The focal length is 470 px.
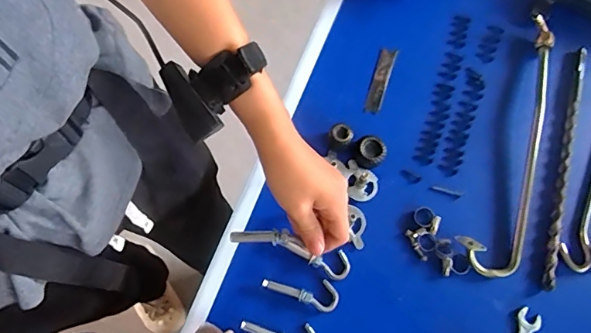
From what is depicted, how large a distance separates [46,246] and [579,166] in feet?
2.038

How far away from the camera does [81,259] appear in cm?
44.2

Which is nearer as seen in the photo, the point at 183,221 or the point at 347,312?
the point at 347,312

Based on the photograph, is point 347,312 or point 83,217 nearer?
point 83,217

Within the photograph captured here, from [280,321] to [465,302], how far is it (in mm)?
212

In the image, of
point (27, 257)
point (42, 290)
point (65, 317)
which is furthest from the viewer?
point (65, 317)

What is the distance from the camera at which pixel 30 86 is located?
247mm

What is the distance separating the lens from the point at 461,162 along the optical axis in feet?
1.980

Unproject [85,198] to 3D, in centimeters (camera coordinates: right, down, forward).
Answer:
(-17.3, 2.7, 38.4)

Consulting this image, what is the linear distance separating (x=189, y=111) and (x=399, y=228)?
0.298 metres

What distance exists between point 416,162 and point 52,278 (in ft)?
1.401

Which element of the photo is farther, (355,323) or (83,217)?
(355,323)

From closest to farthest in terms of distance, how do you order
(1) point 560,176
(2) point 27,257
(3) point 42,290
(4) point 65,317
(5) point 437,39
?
(2) point 27,257, (3) point 42,290, (4) point 65,317, (1) point 560,176, (5) point 437,39

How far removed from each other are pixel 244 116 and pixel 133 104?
10.7 cm

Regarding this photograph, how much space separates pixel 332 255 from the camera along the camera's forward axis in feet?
1.805

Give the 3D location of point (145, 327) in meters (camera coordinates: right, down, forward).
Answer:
(-0.378, 0.407, 1.175)

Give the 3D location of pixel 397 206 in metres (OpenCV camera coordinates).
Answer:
(0.124, 0.049, 0.579)

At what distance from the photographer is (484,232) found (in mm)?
563

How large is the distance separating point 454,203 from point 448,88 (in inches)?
6.35

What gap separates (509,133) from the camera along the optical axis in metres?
0.627

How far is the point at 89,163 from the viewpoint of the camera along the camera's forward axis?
15.17 inches

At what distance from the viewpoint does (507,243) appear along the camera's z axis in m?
0.561

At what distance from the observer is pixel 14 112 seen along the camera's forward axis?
244 mm
